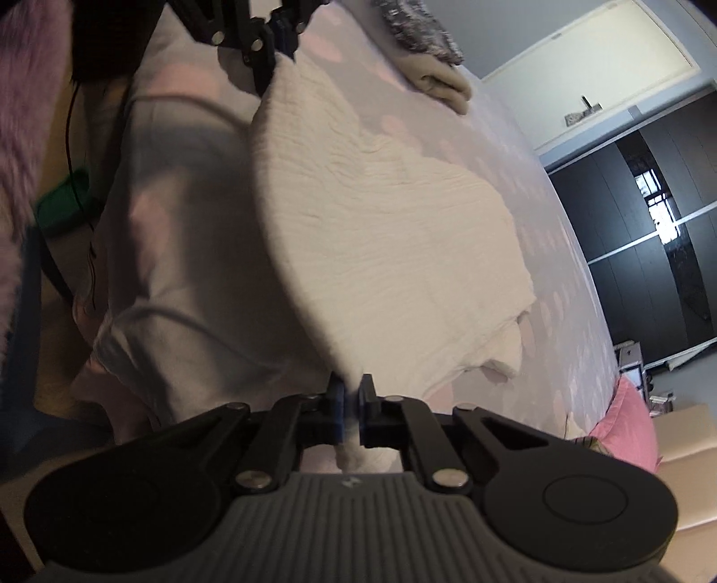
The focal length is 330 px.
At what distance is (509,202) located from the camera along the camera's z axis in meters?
0.692

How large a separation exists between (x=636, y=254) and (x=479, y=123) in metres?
1.955

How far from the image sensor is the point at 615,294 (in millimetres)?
1936

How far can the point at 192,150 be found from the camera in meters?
0.225

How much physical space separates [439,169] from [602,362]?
1073 mm

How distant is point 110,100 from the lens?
0.220 metres

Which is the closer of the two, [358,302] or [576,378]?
[358,302]

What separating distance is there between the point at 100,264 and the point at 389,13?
65.6 centimetres

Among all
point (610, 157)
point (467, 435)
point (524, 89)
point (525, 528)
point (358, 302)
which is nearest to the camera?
point (525, 528)

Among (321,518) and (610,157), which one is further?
(610,157)

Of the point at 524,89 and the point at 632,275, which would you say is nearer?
the point at 632,275

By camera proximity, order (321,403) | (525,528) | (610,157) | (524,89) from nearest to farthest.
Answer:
(525,528) → (321,403) → (610,157) → (524,89)

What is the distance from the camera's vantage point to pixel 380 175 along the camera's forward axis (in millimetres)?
321

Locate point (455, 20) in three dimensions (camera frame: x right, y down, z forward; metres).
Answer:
(0.685, -1.885, 1.590)

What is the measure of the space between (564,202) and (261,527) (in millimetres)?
2768

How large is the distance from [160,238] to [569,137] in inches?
108.15

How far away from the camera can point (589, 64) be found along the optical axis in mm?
1613

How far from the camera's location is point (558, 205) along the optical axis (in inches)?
50.49

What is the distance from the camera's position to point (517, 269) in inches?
17.06

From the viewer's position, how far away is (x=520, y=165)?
965 millimetres

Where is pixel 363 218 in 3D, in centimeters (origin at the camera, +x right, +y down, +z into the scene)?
(0.8, -7.2, 28.6)

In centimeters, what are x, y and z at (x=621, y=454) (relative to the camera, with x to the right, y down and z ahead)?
(73.5, 42.0, 63.3)
